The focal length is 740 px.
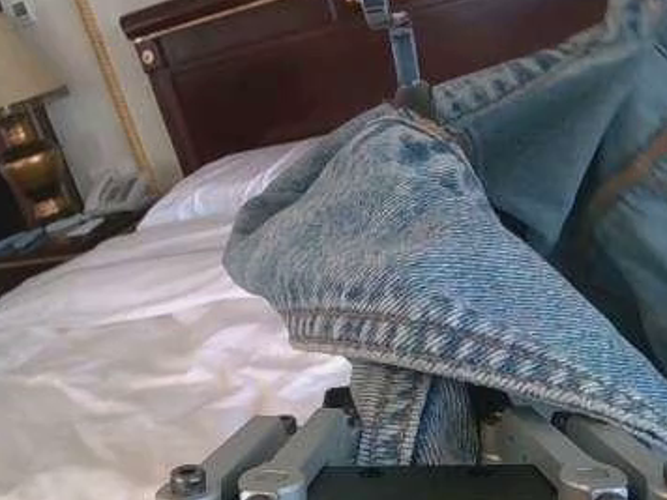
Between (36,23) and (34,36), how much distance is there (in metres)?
0.05

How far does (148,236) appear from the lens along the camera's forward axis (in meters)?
1.73

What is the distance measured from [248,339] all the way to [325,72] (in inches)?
50.32

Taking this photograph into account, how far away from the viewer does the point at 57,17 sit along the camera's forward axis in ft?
8.50

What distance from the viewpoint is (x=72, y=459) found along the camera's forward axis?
0.95 metres

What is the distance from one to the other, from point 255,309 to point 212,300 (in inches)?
5.82

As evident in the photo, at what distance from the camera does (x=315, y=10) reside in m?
2.14

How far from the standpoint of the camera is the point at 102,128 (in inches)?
106.17

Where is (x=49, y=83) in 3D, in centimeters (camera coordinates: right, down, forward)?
(-94.8, -56.0, 250.3)

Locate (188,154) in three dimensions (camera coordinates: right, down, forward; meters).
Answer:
(-0.493, -0.327, 2.544)

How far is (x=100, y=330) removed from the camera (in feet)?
4.72

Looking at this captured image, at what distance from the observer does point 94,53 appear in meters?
2.58

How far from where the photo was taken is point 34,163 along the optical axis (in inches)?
100.98

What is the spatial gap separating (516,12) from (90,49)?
4.861 ft

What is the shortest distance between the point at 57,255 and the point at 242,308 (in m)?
1.21

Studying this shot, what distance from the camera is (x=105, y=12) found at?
2.50 meters

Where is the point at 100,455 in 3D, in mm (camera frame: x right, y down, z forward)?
(-290, 257, 940)
